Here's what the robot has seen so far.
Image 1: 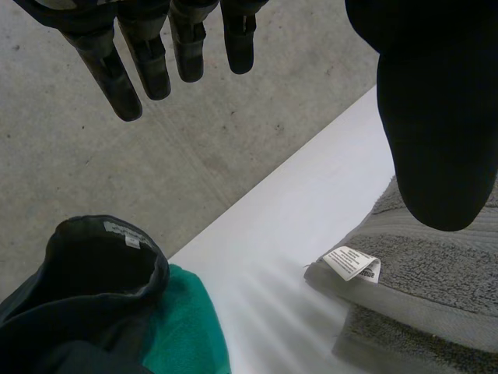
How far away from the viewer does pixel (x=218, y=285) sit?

Roughly 0.414 m.

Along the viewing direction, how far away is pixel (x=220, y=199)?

Roughly 0.702 m from the viewpoint.

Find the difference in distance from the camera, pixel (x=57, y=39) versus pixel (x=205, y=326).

That's about 0.243 m.

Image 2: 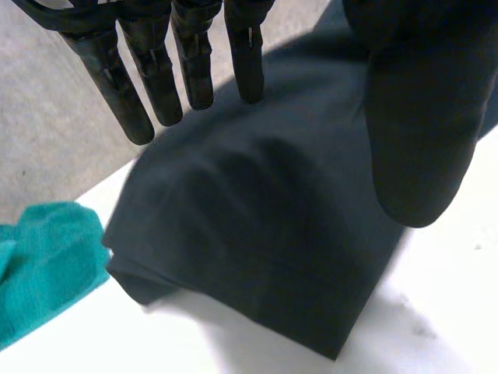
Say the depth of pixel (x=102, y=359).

It's roughly 0.220 m from the lens.

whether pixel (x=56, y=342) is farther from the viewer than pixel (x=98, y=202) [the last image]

no

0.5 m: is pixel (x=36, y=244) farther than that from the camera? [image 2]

no

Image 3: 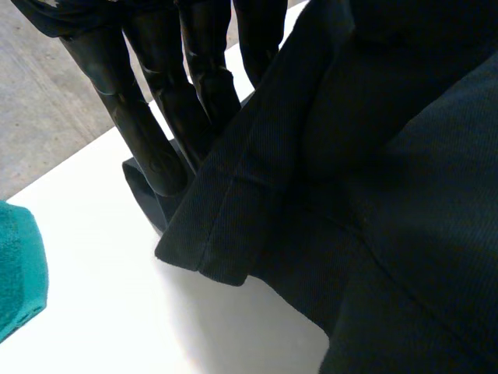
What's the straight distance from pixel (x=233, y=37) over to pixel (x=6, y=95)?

That's roughly 0.483 m.

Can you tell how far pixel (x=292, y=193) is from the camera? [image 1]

About 0.534 m.

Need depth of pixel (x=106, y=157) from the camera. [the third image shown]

0.411 m from the camera.

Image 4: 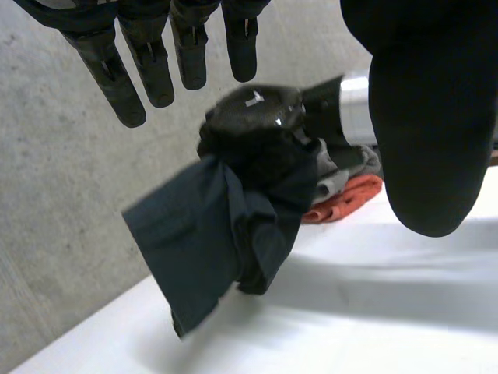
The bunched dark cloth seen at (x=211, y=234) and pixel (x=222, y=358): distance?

It comes to 0.166 m.

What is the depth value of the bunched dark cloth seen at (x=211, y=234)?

That's 0.298 m.

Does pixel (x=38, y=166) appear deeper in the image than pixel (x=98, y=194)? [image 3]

yes

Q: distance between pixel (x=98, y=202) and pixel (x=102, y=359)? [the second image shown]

I get 0.379 m.

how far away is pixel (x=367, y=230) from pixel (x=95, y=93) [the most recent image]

About 0.655 m, straight-line.

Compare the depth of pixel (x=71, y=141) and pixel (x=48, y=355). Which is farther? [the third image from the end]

That's pixel (x=71, y=141).

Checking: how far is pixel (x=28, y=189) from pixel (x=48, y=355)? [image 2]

Best guess: 0.477 m.

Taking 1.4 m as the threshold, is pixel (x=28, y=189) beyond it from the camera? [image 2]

no

